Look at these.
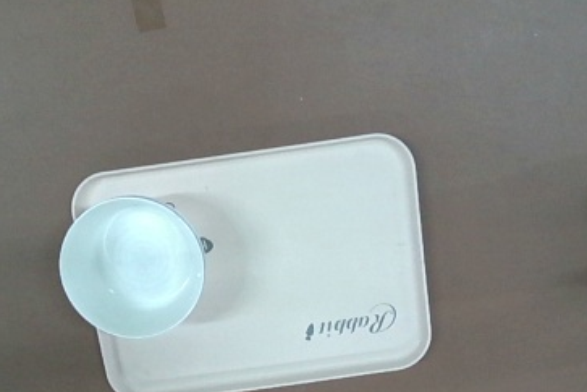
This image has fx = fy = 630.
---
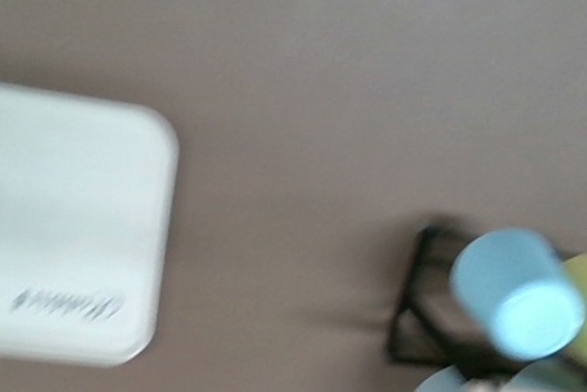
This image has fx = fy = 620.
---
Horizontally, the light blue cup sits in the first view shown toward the left.
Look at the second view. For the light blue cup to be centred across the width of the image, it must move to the left.
